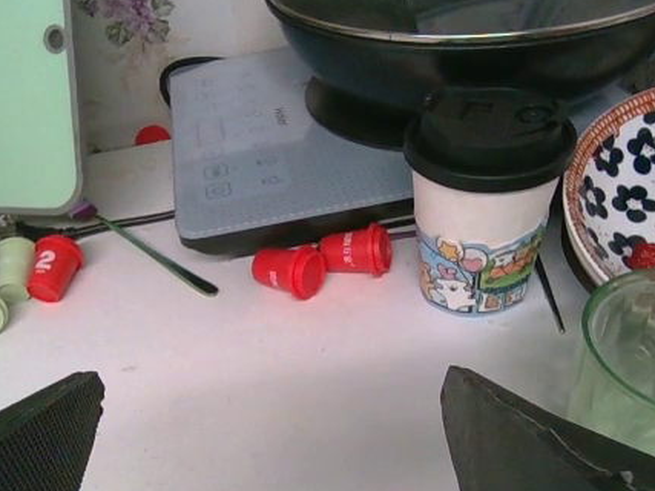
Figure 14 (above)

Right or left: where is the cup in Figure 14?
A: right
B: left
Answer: A
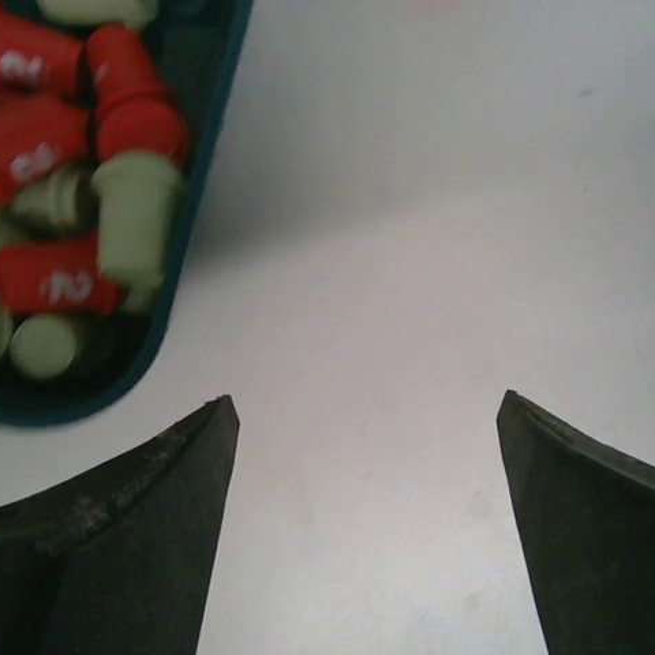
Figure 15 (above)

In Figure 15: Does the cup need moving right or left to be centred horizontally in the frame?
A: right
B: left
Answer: A
